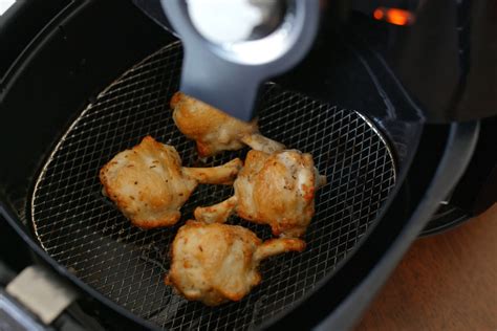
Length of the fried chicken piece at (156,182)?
Somewhere around 8.0 centimeters.

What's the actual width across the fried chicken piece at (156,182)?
I'd say 5.4 centimeters.

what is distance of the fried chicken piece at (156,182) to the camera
About 59.9 centimeters.

